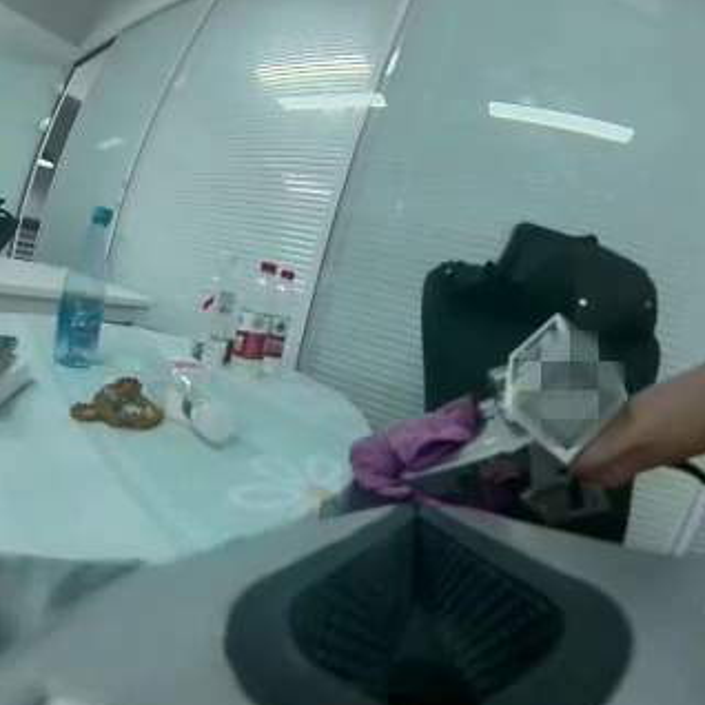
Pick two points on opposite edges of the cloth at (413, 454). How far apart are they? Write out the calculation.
Actual span ≈ 12.1 cm
Opposite edges: (359, 482), (478, 423)
Span in the image = √((478 - 359)² + (482 - 423)²) = 133 px
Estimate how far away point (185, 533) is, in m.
0.186
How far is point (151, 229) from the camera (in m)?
1.116
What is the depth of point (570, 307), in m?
0.553
